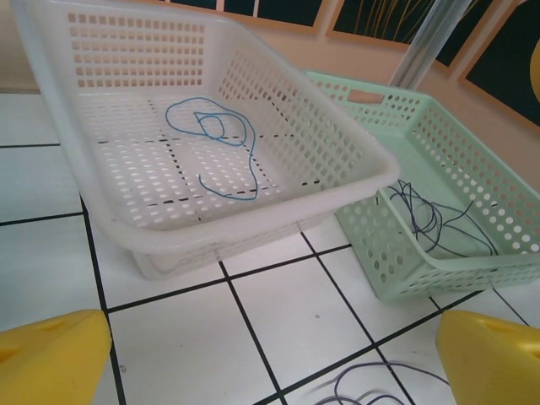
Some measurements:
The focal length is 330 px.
**Question:** The point at (336,285) is how far from the point at (397,375)? (in mm)
**Answer:** 90 millimeters.

**Question:** The point at (232,384) is how far from the point at (493,296)? (in mm)
**Answer:** 319 millimeters.

**Question:** The point at (26,113) is how far from the point at (238,320)? (in mm)
**Answer:** 324 millimeters.

